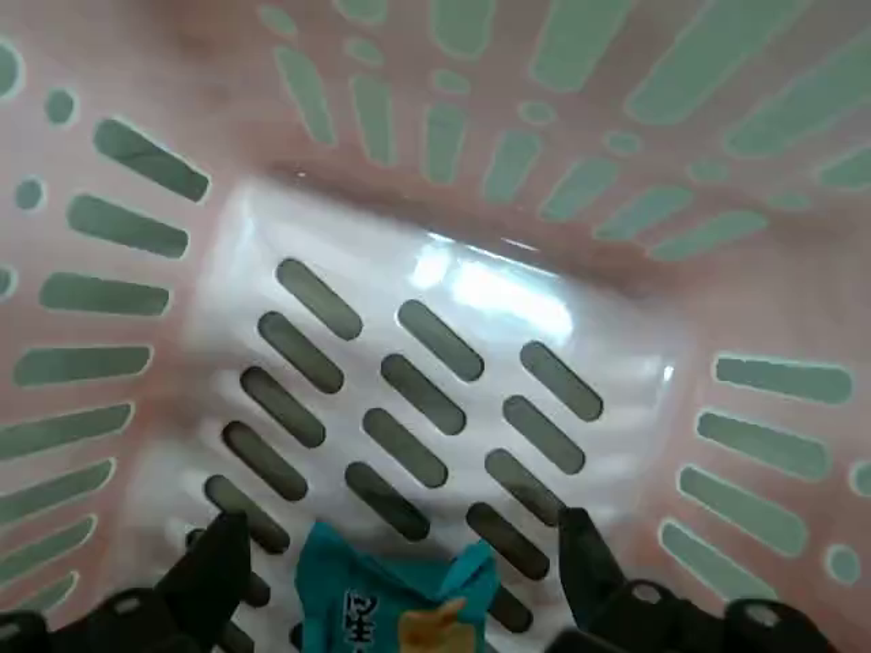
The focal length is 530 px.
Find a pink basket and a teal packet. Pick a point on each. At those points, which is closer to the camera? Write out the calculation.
Pink basket: at (449, 279), depth ≈ 16.9 cm
Teal packet: at (396, 592), depth ≈ 13.6 cm
Comparison: 13.6 < 16.9
Closer: teal packet
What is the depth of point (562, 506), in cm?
17.1
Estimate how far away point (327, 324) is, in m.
0.169
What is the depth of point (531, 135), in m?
0.106
